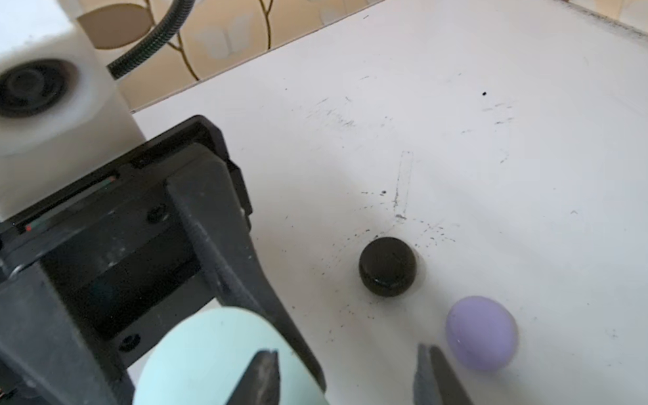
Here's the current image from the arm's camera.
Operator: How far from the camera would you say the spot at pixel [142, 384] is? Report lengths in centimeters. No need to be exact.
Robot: 13
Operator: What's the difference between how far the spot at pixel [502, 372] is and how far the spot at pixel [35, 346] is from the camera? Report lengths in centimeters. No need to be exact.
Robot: 20
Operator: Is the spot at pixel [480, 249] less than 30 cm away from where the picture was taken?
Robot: No
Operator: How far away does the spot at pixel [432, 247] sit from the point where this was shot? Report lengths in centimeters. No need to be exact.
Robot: 41
